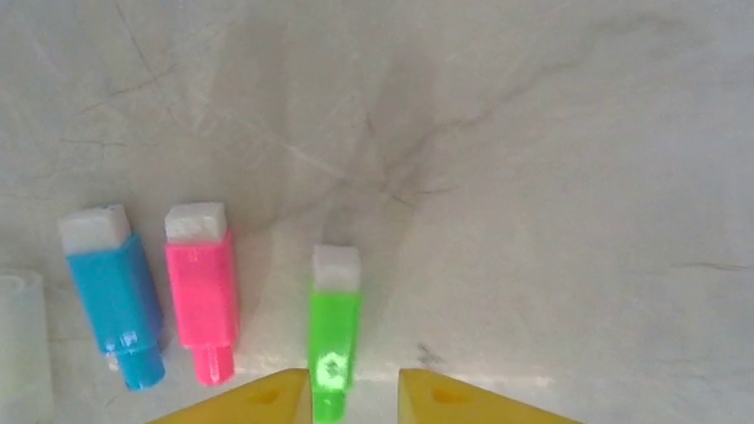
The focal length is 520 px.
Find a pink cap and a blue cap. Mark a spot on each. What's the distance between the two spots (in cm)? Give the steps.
Pink cap: at (202, 305), depth ≈ 11.1 cm
Blue cap: at (113, 295), depth ≈ 10.8 cm
Difference in the image plane ≈ 1.8 cm
Depth difference = 11.1 - 10.8 = 0.3 cm
Straight-line distance = √(difference in the image plane² + depth difference²) = √(1.8² + 0.3²) = 1.8 cm
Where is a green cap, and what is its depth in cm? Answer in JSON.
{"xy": [334, 332], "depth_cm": 11.2}
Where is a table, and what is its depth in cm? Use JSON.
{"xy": [532, 79], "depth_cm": 11.1}
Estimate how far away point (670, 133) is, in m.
0.116
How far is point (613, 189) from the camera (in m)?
0.119
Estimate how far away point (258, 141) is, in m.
0.111
